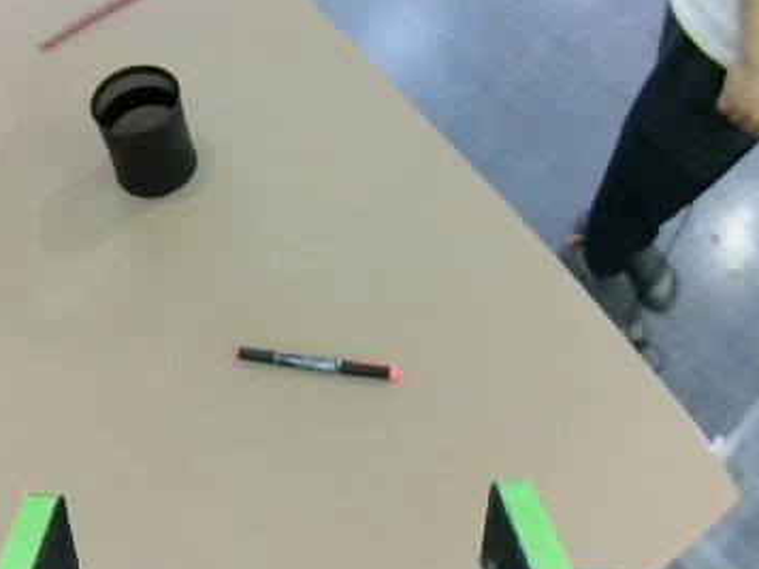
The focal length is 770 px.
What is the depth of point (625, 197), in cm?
126.4
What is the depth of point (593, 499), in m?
0.559
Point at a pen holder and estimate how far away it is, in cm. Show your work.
Pixel: (135, 103)
Edges: (127, 70), (158, 194)
Size in pixels = √((158 − 127)² + (194 − 70)²) = 128 px
Real size ≈ 12.0 cm
Distance from the camera = focal length × real size ÷ size in pixels = 770 × 12.0 ÷ 128 = 72.2 cm
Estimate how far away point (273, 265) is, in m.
0.685
